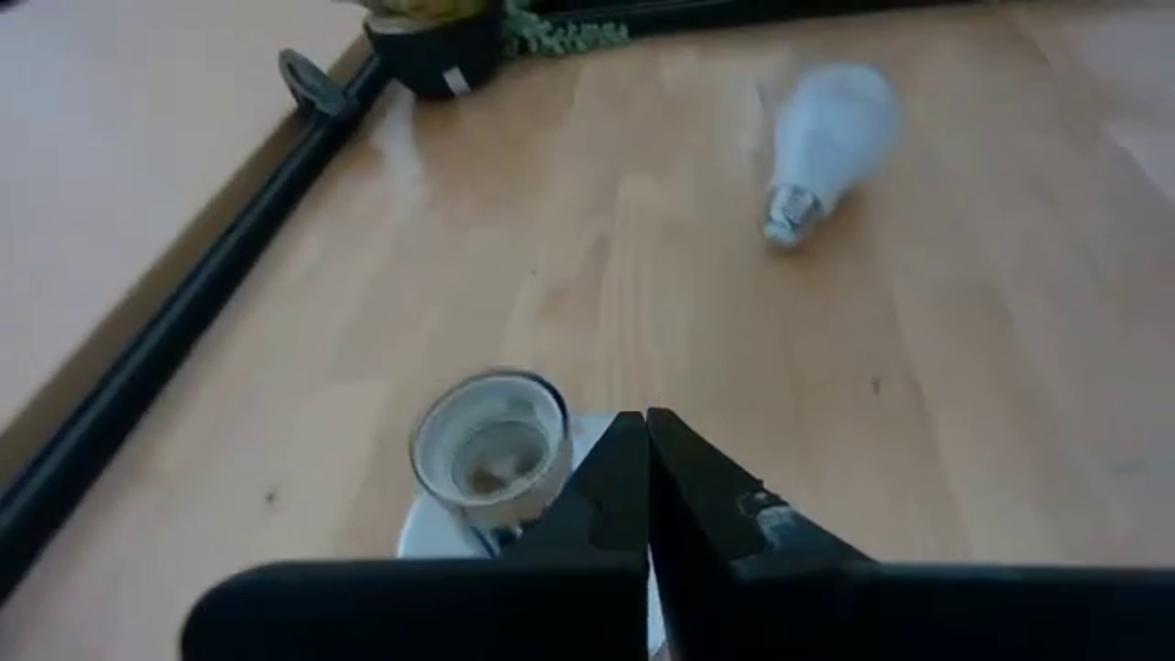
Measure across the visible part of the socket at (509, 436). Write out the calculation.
Real size ≈ 3.7 cm
Endpoints: (442, 503), (554, 392)
Size in the image = √((554 - 442)² + (503 - 392)²) = 158 px
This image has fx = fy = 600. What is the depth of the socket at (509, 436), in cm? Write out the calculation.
Distance from the camera = focal length × real size / size in the image = 600 × 3.7 / 158 = 14.1 cm
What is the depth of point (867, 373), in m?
0.231
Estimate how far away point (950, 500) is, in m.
0.193
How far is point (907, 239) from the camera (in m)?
0.277
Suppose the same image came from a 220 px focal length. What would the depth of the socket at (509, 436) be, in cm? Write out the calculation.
Distance from the camera = focal length × real size / size in the image = 220 × 3.7 / 158 = 5.2 cm
